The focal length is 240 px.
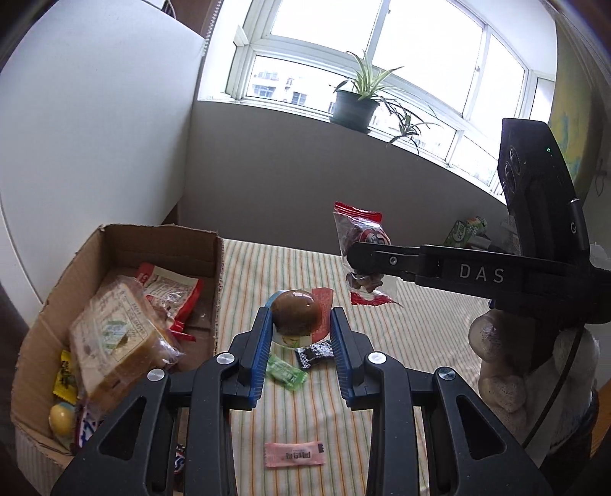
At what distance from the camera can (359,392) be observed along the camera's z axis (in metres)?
0.069

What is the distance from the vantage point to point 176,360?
133mm

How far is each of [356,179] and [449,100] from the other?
1339 mm

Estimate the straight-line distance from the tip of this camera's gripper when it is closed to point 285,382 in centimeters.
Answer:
10.7

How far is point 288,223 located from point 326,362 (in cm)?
62.6

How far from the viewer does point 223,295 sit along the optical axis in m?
0.264

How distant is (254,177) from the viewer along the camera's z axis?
2.291 ft

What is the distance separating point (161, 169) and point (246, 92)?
98.9cm

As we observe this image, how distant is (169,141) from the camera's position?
0.472 meters

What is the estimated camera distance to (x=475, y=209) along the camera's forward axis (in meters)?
0.855

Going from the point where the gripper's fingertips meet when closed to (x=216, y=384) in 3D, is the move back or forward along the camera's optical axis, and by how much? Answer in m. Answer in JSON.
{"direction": "back", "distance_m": 0.066}

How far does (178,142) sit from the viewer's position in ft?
1.724

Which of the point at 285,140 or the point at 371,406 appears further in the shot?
the point at 285,140

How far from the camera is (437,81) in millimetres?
1107

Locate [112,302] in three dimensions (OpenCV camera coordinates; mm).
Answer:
(-151, 39, 141)

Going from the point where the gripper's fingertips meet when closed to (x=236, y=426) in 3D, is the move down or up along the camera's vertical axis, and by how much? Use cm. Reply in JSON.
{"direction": "down", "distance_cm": 10.6}

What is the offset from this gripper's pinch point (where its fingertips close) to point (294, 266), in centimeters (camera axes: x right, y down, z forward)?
(-0.9, -1.7, 20.8)

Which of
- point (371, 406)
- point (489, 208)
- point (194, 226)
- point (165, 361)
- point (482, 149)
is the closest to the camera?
point (371, 406)

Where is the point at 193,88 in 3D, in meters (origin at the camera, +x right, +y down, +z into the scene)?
(-0.306, -0.469, 0.493)

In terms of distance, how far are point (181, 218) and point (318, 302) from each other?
2.525 feet

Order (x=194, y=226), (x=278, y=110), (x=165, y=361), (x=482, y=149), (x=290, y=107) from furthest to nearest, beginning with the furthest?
(x=482, y=149) > (x=290, y=107) > (x=194, y=226) > (x=278, y=110) > (x=165, y=361)

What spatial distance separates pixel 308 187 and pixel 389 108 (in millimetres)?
358

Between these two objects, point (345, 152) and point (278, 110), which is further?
point (345, 152)

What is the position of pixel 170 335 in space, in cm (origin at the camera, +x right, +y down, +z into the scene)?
(-9.8, 6.2, 15.0)

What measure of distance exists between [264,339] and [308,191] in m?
0.694

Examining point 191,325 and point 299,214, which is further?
point 299,214

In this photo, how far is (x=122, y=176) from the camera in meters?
0.309
